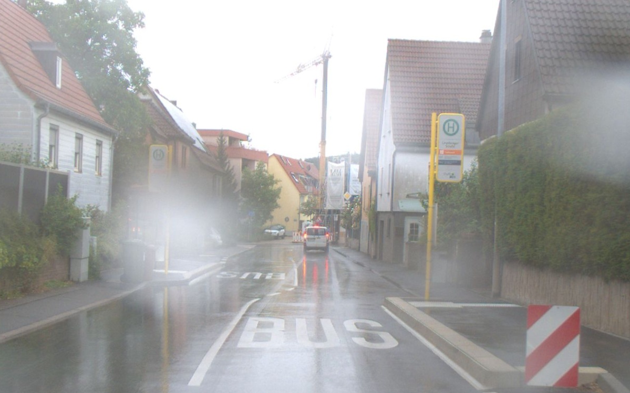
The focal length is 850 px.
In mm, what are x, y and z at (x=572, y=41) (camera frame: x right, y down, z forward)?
(7364, -4216, 24669)

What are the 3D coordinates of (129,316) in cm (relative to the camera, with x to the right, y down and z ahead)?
(-487, 301, 2202)

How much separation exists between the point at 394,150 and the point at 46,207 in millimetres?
23178

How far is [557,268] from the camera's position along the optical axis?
14.8 m

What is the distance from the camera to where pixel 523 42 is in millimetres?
26550

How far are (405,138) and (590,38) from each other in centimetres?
1518

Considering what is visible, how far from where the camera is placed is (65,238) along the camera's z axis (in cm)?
2008

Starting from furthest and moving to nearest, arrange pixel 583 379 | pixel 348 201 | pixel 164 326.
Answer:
pixel 348 201 > pixel 164 326 > pixel 583 379

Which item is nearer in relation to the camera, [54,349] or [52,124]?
[54,349]

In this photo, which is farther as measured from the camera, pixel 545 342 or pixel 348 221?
pixel 348 221

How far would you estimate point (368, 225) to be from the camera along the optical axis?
55893 mm

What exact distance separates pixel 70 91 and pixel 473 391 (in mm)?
25708

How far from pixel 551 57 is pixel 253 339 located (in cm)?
1540

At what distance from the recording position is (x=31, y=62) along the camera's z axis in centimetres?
2778

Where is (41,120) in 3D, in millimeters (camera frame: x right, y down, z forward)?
(-8009, -2123, 24699)

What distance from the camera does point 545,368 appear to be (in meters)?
8.13

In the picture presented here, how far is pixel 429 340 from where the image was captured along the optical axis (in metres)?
8.34

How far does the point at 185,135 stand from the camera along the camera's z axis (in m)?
54.2

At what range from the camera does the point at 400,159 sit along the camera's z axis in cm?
3923

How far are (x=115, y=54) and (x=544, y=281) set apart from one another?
25.4 m

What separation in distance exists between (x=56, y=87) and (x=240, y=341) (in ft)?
65.5

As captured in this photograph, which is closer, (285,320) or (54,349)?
(285,320)

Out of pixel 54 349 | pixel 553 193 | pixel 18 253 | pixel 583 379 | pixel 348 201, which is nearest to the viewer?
pixel 583 379
